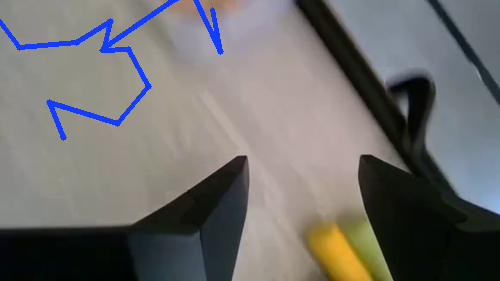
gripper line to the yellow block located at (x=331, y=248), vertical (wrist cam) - down: 122 mm
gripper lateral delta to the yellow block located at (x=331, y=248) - right: 36 mm
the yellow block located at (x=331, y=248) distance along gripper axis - 85 mm
